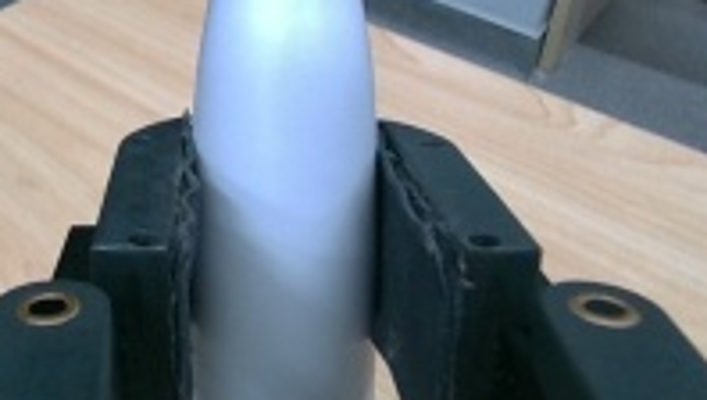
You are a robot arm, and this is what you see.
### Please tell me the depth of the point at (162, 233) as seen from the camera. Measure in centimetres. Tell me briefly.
Maybe 7cm.

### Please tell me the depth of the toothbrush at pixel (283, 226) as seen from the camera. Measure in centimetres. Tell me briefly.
Maybe 9cm.

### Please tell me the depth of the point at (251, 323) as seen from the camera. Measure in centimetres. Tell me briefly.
Maybe 9cm.

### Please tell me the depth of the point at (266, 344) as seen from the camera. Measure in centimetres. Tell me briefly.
Maybe 9cm.

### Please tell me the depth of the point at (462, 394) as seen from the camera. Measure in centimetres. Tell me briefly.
Maybe 8cm.

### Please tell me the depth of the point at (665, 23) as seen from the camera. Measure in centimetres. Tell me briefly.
Maybe 161cm.

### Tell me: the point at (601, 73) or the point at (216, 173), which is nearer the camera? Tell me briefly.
It looks like the point at (216, 173) is nearer.

